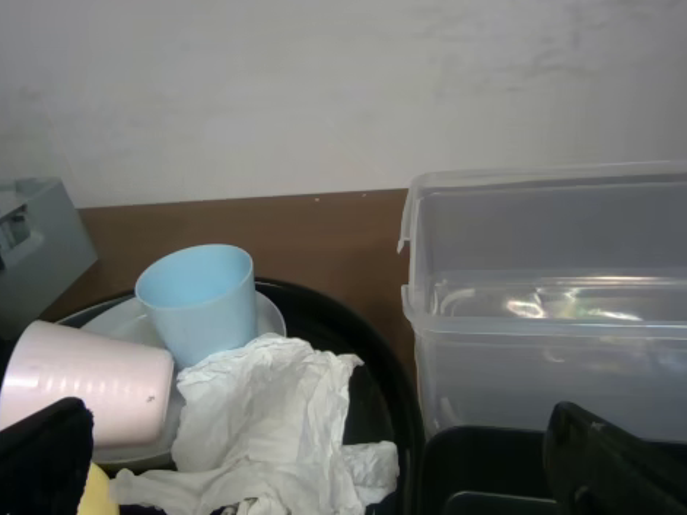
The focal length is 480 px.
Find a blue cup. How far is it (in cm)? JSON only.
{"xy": [194, 288], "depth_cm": 34.5}
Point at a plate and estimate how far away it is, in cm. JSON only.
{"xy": [123, 324], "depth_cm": 40.7}
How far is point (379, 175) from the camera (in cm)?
61.2
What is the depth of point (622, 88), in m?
0.514
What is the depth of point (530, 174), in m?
0.355
